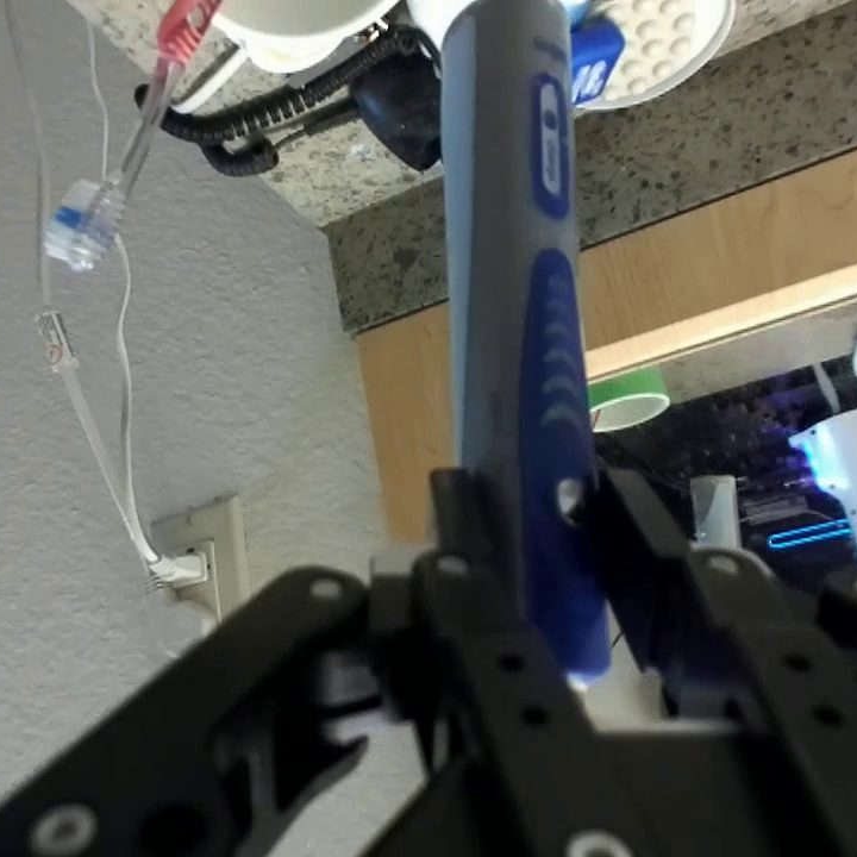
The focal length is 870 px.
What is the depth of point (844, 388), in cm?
116.2
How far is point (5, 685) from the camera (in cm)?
58.8
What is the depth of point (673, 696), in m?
0.117
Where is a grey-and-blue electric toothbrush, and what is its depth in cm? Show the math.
Pixel: (502, 262)
Endpoints: (452, 346), (581, 338)
Apparent span = √((581 − 452)² + (346 − 338)²) = 129 px
Actual span ≈ 2.4 cm
Distance = focal length × actual span / apparent span = 870 × 2.4 / 129 = 16.2 cm
